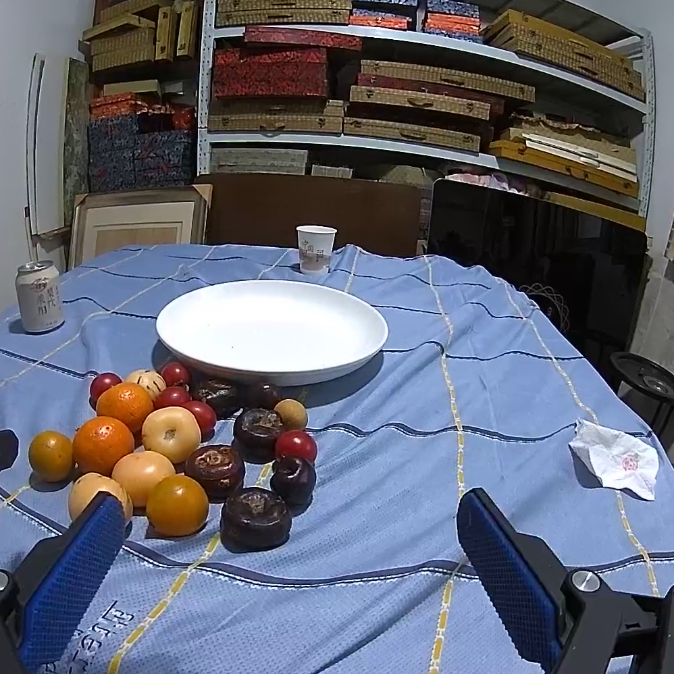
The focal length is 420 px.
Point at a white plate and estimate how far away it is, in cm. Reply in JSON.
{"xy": [288, 333], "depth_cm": 49.2}
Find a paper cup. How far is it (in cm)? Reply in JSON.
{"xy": [314, 238], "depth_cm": 71.4}
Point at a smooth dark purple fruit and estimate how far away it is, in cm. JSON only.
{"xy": [257, 519], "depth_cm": 23.1}
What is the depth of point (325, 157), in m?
1.505
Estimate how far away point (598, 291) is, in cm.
134.4
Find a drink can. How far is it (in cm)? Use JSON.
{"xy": [36, 277], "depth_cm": 45.8}
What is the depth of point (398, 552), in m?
0.225
